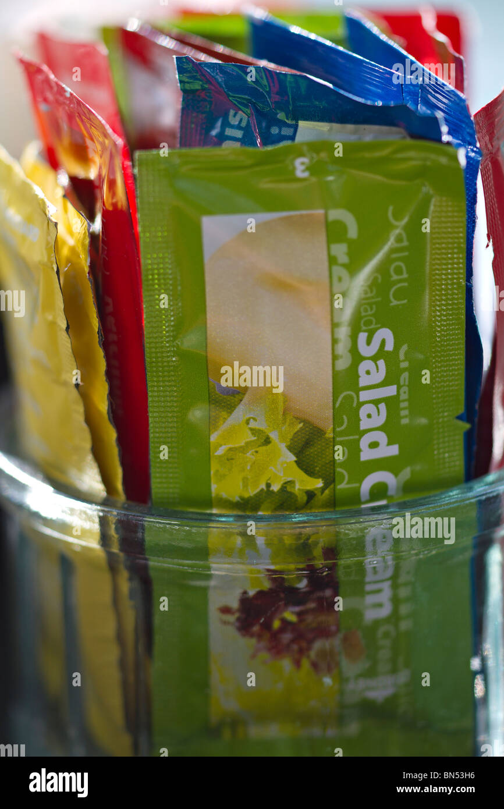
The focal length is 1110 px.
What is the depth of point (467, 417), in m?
0.175
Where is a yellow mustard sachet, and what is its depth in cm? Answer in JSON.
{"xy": [81, 318], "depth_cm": 17.3}
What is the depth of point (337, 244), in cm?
15.9
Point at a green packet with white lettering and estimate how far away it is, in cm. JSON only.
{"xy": [305, 325], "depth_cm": 16.1}
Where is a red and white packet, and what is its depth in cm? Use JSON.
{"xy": [112, 263], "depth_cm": 16.8}
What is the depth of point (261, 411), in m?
0.165
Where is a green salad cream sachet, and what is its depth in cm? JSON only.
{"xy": [306, 431], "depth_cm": 16.6}
